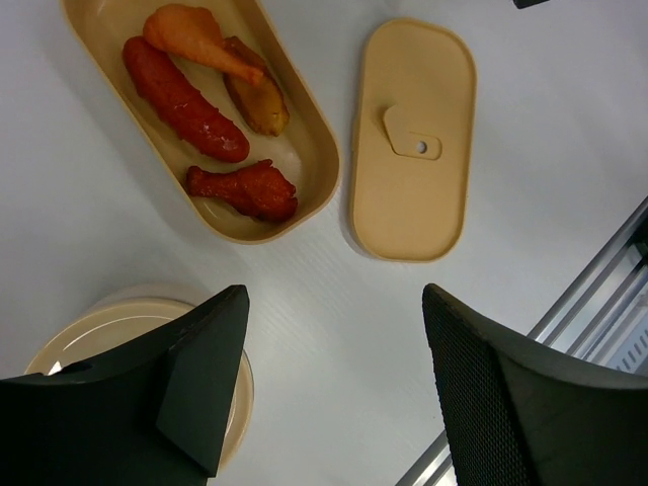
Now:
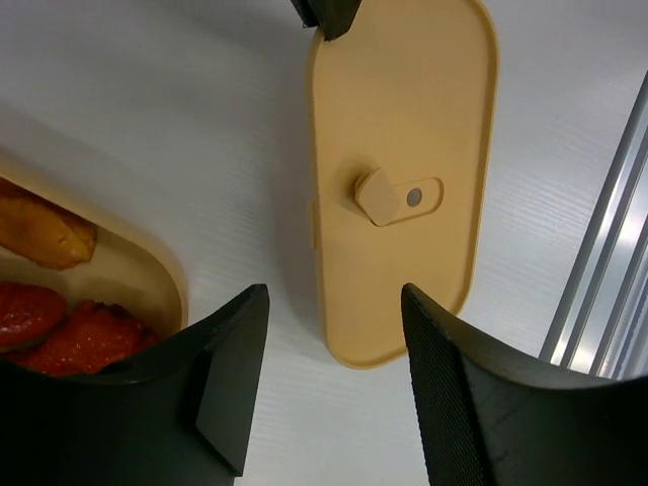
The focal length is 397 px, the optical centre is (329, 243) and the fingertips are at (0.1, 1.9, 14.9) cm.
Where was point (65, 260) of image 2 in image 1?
[266, 127]
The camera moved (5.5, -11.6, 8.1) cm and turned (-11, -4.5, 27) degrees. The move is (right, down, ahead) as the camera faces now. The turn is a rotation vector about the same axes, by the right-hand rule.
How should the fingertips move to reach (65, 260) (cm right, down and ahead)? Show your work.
Match in image 1: (266, 127)
Lens distortion: small
With the camera's turn undone = (266, 127) rotated by (11, 4.5, -27) degrees = (227, 81)
Shift in y = 81 − 260 = -179 px
Pixels from centre = 81 − 243 = -162 px
Depth = (focal length × move down − pixels from centre × move ahead) ÷ shift = (397 × (-11.6) − (-162) × 8.1) ÷ (-179) = (-4605.2 − (-1312.2)) ÷ (-179) = -3293 ÷ (-179) = 18.4 cm
Right of the camera ≈ -12.4 cm
Down from the camera ≈ 0.8 cm
From the fingertips = (right, down, depth) − fingertips = (-12.4, 0.8, 18.4) − (0.1, 1.9, 14.9) = (-12.5, -1.1, 3.5) cm
Would the fingertips close on that exact spot? no
